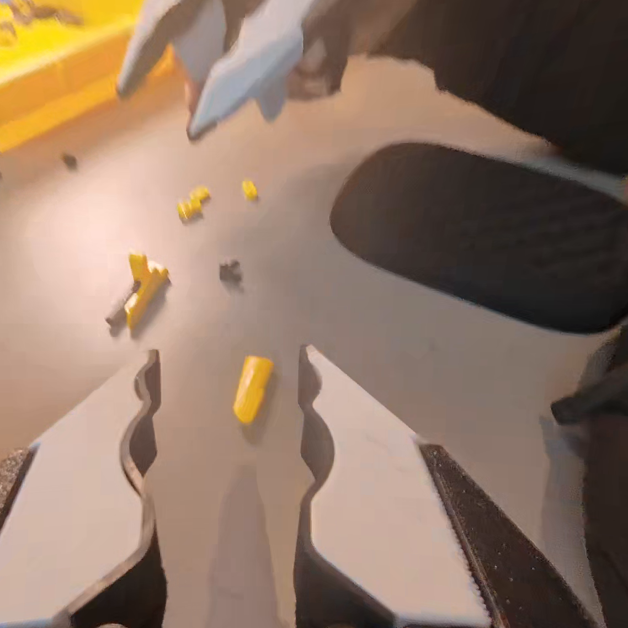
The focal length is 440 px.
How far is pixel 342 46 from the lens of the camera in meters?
0.286

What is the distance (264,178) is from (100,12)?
276 millimetres

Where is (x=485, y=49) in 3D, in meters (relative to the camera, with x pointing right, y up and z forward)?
(0.098, 0.153, 0.330)

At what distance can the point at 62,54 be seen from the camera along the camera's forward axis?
0.322 meters

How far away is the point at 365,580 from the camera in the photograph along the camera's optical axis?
63 millimetres

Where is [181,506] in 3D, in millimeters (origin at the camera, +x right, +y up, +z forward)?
(-58, -85, 176)

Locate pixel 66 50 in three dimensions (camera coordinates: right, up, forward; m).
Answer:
(-0.176, 0.179, 0.326)

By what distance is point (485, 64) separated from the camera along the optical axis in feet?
1.104

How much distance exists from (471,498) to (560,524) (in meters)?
0.154

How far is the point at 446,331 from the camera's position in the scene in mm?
270

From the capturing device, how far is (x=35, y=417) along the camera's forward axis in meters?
0.192

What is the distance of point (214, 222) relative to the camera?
307mm

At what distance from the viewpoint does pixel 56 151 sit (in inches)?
13.32

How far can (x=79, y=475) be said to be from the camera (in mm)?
75
